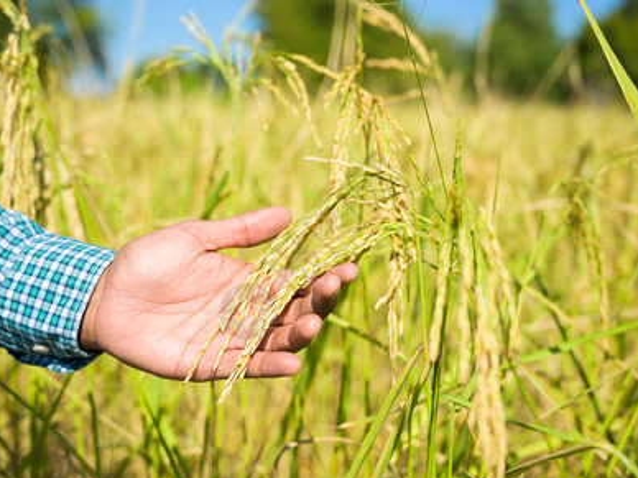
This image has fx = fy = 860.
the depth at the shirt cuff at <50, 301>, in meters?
0.587m

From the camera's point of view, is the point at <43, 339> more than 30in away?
nope

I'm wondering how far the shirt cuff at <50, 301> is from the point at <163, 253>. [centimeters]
9.0cm

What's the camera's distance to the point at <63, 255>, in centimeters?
59.6cm

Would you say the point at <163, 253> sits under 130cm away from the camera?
yep

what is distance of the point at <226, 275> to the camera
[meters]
0.587m

